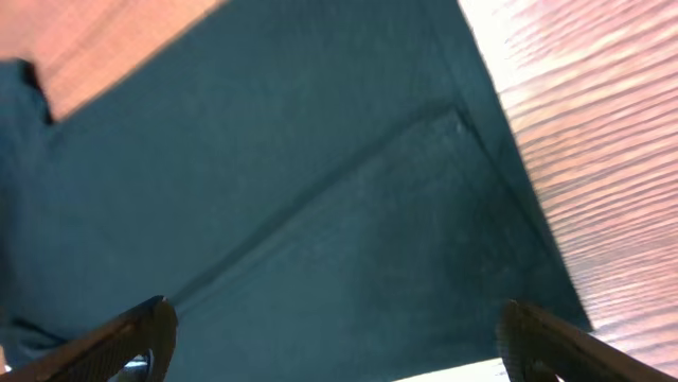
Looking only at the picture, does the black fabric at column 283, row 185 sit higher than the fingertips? yep
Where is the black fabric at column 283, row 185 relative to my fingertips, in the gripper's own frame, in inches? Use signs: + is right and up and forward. (-1.7, -1.6, 7.1)
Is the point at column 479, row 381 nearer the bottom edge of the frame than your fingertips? yep
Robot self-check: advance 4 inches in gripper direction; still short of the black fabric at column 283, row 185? yep
